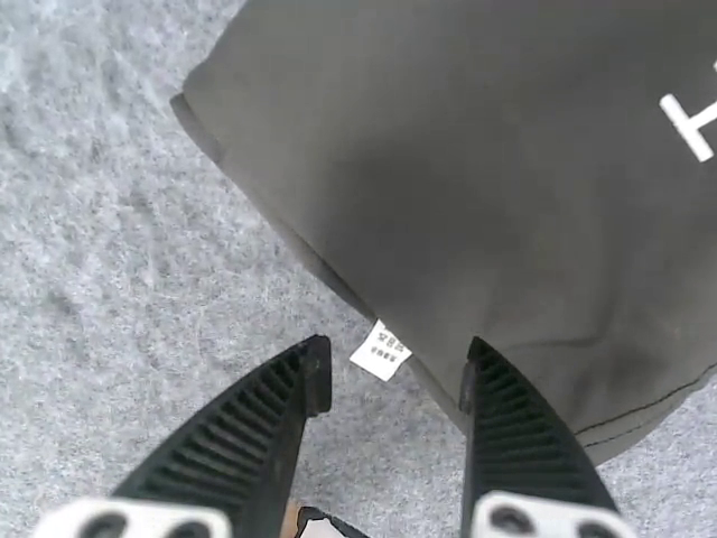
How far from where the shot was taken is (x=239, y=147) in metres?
0.12

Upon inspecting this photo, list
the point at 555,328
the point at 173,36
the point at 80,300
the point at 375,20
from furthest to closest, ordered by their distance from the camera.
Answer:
the point at 80,300, the point at 173,36, the point at 555,328, the point at 375,20

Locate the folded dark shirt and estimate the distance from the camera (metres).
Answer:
[482, 168], 0.126 metres

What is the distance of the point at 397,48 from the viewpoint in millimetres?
117

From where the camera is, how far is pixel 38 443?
0.23 meters

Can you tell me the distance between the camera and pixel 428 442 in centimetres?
22.5

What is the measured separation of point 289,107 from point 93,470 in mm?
203

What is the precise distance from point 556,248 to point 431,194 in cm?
3.6

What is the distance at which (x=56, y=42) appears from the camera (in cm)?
16.3

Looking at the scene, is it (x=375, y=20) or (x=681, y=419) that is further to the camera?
(x=681, y=419)

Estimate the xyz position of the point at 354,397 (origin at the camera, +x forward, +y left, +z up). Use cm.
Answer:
(21.6, 0.6, -5.5)

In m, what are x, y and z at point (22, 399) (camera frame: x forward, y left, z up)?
(0.217, 0.149, -0.056)

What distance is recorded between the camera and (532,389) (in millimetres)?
107

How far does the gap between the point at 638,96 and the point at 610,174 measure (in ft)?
0.06

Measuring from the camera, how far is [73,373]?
212 mm

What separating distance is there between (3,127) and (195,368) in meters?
0.11

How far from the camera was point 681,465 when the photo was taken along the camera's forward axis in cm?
23.1

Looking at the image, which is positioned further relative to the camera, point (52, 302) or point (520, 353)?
point (52, 302)
